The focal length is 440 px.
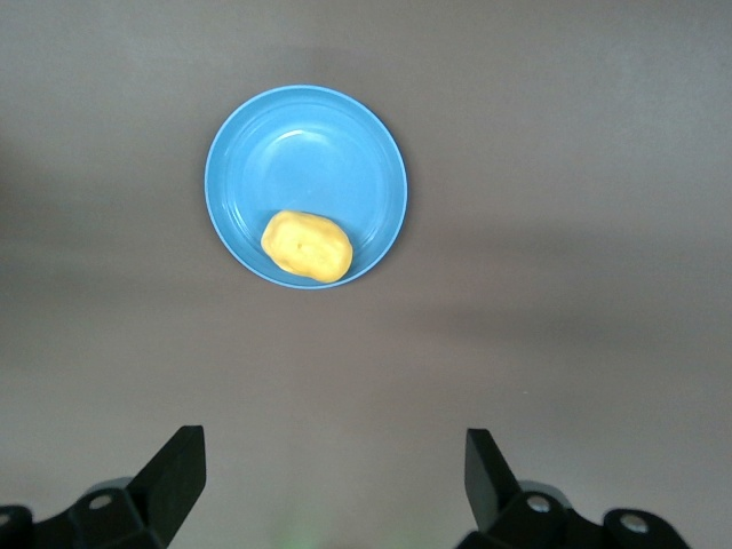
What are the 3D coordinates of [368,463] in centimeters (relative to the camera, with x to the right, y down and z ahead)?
(0.0, 23.9, 56.2)

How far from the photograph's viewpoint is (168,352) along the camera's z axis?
1.704ft

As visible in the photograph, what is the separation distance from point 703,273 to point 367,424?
41.4 centimetres

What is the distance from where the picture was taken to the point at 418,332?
1.650 ft

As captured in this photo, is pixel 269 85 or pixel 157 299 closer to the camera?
pixel 269 85

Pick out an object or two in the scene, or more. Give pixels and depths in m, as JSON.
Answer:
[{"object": "potato", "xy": [305, 245], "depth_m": 0.419}]

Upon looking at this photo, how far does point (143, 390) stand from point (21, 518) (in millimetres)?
481

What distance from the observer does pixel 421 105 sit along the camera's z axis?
1.404 feet

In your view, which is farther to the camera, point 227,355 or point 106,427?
point 106,427

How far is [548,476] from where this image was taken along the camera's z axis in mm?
560

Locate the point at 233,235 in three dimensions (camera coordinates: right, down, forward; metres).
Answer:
(-0.140, -0.043, 0.458)

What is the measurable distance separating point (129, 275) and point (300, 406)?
0.248 metres

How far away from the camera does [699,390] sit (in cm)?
51.5

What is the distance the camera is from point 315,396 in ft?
1.748

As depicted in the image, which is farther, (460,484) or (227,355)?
(460,484)

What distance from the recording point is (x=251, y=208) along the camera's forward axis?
0.456m

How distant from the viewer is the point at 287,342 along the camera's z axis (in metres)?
0.511

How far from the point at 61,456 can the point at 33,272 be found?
25.4 centimetres
